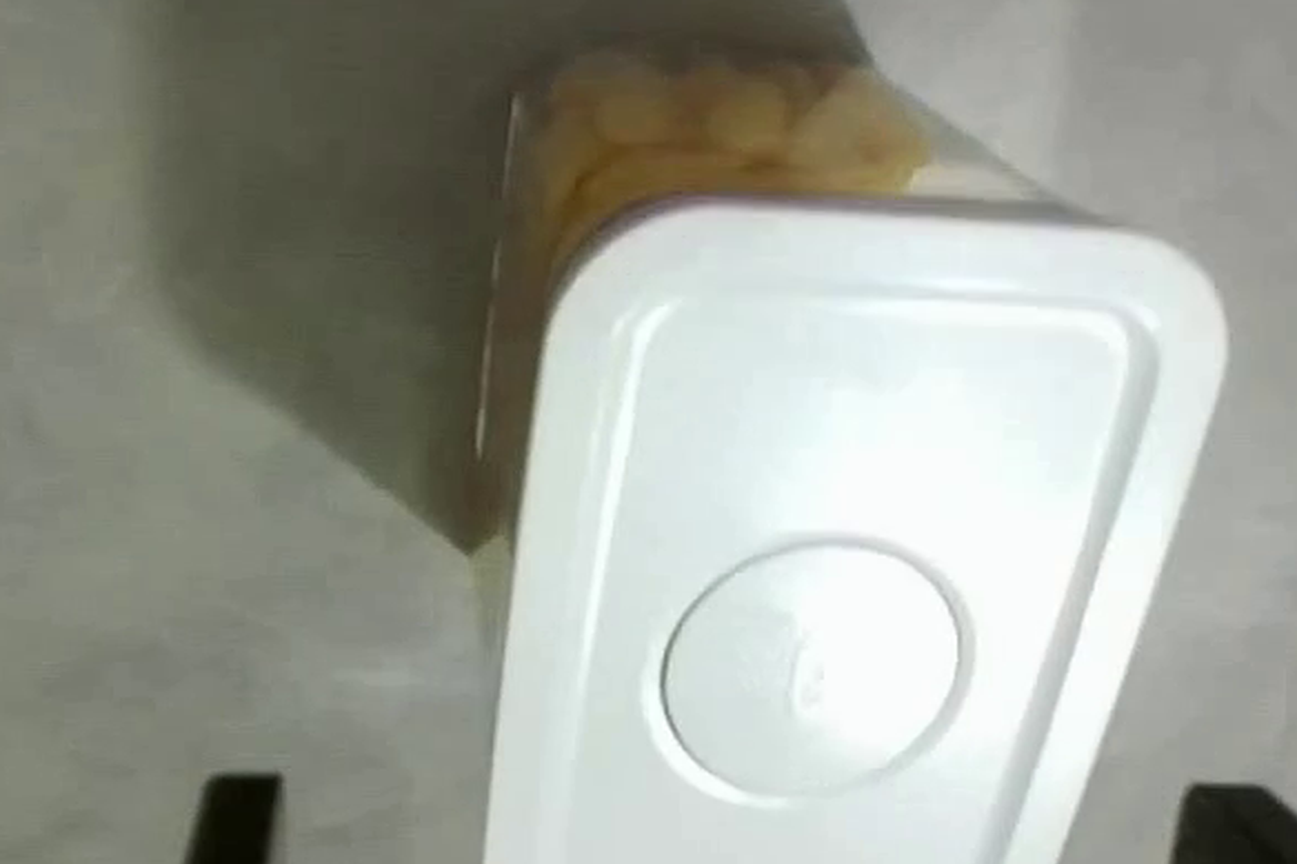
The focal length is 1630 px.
Cropping slivers off the image's lower edge, which object is lost sooner, the round button at pixel (813, 647) or the white lid at pixel (871, 407)?
Answer: The round button.
Would cropping away the left half of this picture keep the white lid at pixel (871, 407) in view?
Answer: Yes.
Left or right: which direction should I push the white lid at pixel (871, 407) to close its gap with the photo's centre line?
Answer: Left.
Would making a life-size cutout of the round button at pixel (813, 647) as large as the white lid at pixel (871, 407) really is require scaling it down?
Answer: No.
